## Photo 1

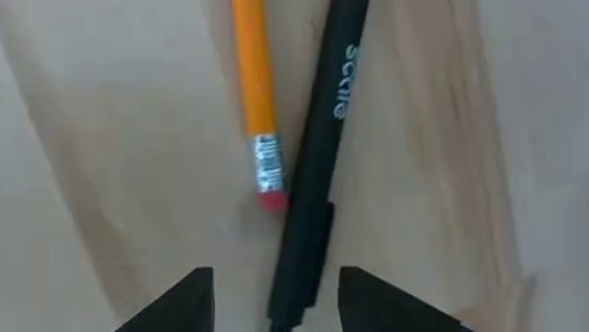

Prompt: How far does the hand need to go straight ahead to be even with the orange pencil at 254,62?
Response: Roughly 2.1 cm ahead of the tips.

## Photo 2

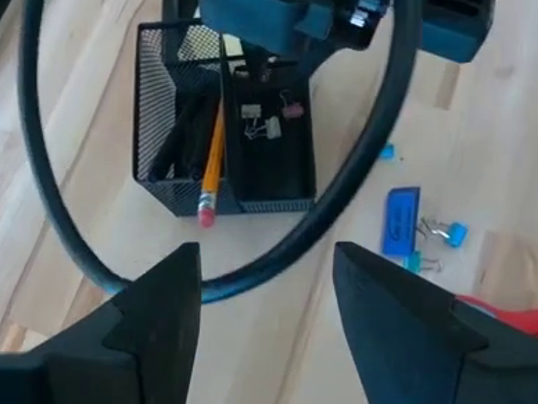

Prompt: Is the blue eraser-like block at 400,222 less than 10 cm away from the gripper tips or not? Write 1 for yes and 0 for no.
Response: 0

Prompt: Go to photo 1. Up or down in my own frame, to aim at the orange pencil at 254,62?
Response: Needs to go up.

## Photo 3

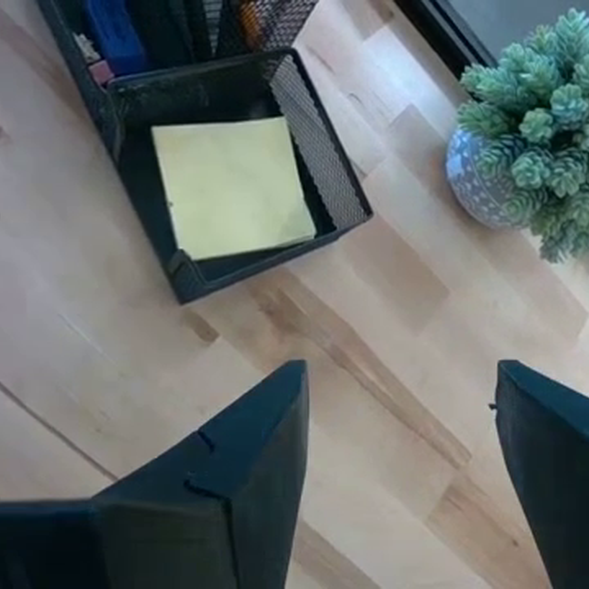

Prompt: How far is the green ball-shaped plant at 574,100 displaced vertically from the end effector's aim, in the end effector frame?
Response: Around 5.2 cm up, I think.

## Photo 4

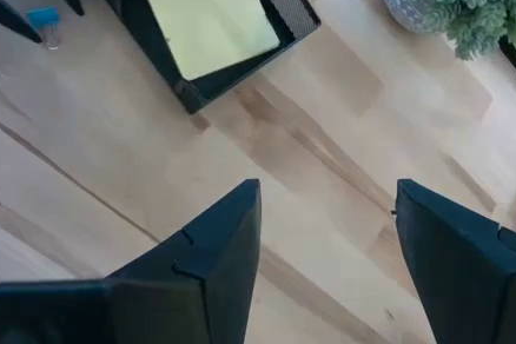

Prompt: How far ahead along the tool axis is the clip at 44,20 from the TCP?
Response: Still 16.2 cm.

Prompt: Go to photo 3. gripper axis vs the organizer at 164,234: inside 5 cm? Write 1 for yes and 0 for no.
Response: 0

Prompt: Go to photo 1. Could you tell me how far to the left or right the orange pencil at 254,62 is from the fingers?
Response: About 0.6 cm to the left.

